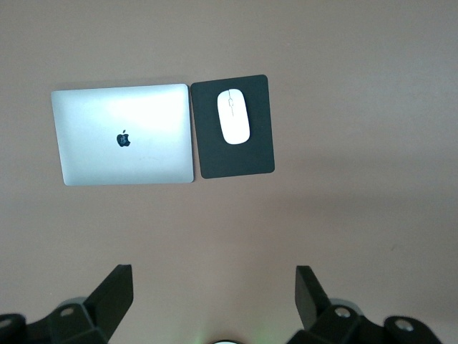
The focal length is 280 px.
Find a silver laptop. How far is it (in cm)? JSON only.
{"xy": [123, 135], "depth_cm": 61.0}
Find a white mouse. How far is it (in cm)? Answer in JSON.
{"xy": [231, 100], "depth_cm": 57.8}
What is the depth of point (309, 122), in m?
0.591
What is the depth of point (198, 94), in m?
0.591
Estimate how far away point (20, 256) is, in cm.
68.0
